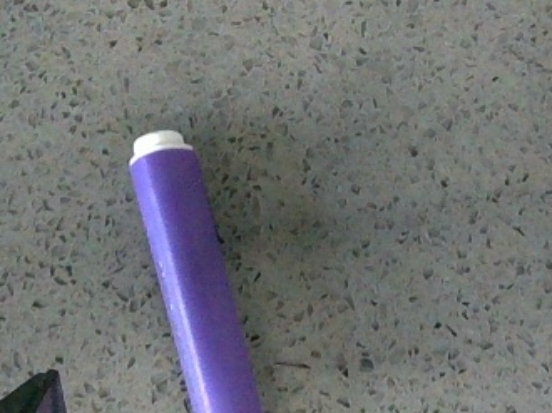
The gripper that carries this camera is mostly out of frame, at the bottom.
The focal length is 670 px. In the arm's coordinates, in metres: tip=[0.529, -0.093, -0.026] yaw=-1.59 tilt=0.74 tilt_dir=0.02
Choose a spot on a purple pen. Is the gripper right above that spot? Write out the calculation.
Purple pen: pixel (164, 168)
Spot straight below the gripper: (308, 402)
Gap right in the image ≈ -0.034 m
Gap up in the image ≈ 0.051 m
Image right, in the arm's axes = (cos(yaw), sin(yaw)) = (cos(-1.59), sin(-1.59)) = (-0.019, -1.000)
Image up, in the arm's axes = (-sin(yaw), cos(yaw)) = (1.000, -0.019)
Move = gap right × image right + gap up × image up = -0.034 × (-0.019, -1.000) + 0.051 × (1.000, -0.019) = (0.052, 0.033) m
New position = tip + move = (0.529, -0.093) + (0.052, 0.033) = (0.581, -0.060) m
Distance to move = √(0.052² + 0.033²) = 0.062 m
Lined up (within 0.02 m)? 0.062 ≥ 0.02, so no
